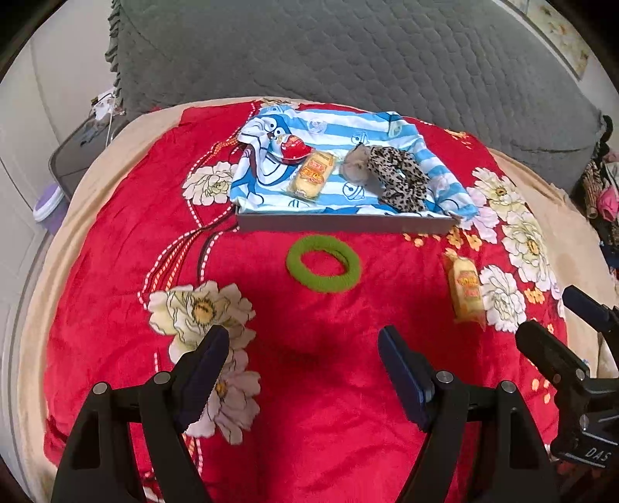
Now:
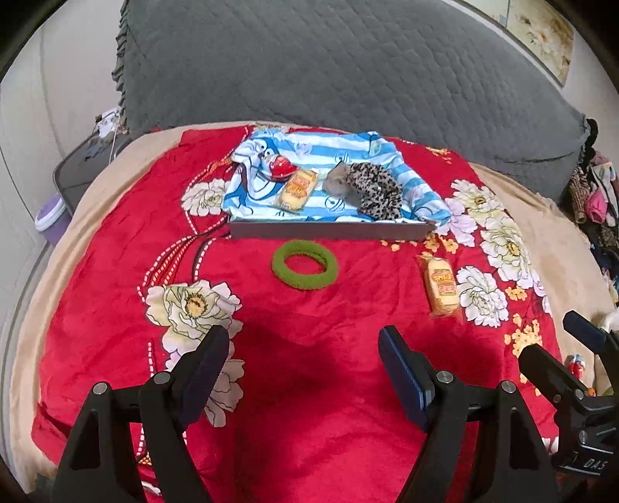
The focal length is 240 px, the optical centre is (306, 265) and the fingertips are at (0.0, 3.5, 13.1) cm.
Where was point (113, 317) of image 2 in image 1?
[114, 327]
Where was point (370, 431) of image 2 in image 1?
[391, 446]
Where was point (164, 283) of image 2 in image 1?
[167, 285]
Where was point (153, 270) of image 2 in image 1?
[154, 271]
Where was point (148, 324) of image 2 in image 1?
[152, 334]
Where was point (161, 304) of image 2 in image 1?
[165, 310]
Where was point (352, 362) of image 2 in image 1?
[376, 374]
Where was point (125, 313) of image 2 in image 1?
[127, 323]
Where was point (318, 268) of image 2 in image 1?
[339, 267]
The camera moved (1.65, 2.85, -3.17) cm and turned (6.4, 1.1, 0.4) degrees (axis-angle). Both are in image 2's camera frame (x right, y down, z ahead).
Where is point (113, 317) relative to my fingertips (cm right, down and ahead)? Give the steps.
In image 1: (114, 327)
Lens distortion: too large to triangulate
Depth by eye ≈ 21.7 cm
Right of the camera ≈ -23.5 cm
Down from the camera ≈ 6.3 cm
Offset = (right, down, depth) - fingertips = (-23.5, 6.3, 21.7) - (0.0, 3.5, 13.1) = (-23.5, 2.8, 8.6) cm
Between the fingers? no
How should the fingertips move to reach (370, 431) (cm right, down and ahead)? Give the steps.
In image 1: (391, 446)
Lens distortion: too large to triangulate
Depth by eye ≈ 18.6 cm
Right of the camera ≈ 6.2 cm
Down from the camera ≈ 16.2 cm
Offset = (right, down, depth) - fingertips = (6.2, 16.2, 18.6) - (0.0, 3.5, 13.1) = (6.2, 12.7, 5.5) cm
Between the fingers? no
